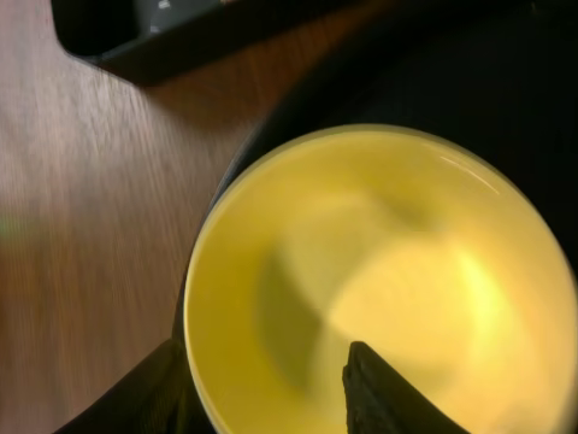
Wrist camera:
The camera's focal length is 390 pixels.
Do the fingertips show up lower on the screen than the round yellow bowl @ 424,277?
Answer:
Yes
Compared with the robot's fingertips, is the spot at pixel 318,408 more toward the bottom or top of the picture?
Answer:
Bottom
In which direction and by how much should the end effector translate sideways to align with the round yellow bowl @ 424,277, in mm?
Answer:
65 mm to the right
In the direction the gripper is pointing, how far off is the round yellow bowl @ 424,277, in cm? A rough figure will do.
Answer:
Around 6 cm
